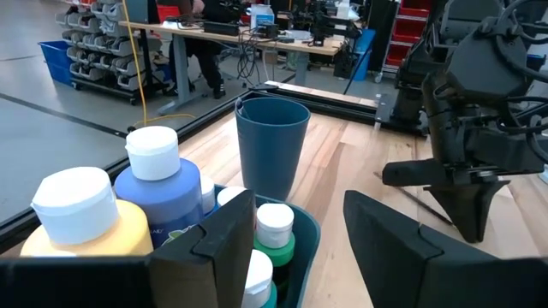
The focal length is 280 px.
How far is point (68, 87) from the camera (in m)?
3.014
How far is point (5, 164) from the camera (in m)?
1.776
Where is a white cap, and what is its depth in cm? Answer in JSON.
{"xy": [73, 204], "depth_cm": 10.5}
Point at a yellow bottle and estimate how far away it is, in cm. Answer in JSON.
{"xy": [94, 223], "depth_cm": 11.4}
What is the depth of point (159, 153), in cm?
14.9
